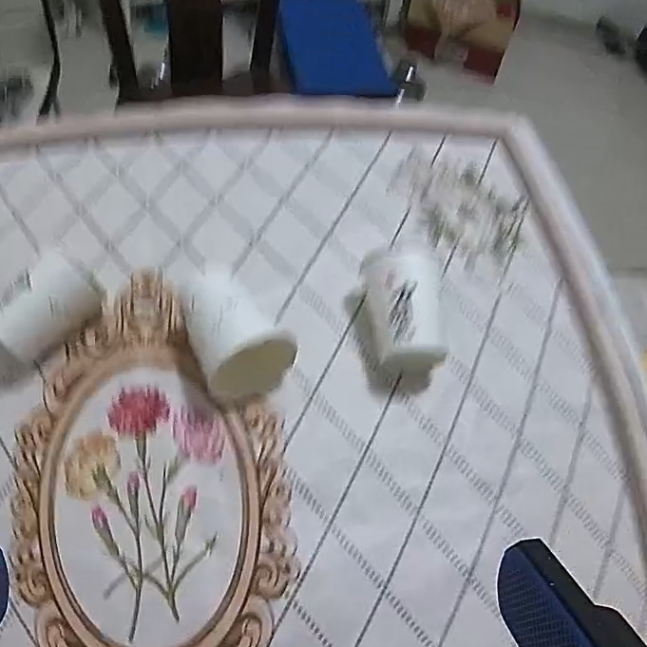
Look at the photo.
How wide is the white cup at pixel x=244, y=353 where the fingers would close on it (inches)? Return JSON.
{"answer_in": 2.4}
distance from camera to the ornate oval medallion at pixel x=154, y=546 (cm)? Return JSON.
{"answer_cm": 41.7}
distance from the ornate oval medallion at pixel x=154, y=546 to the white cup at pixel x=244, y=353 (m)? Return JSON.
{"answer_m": 0.157}
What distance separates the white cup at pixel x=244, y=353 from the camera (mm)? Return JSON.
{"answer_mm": 421}
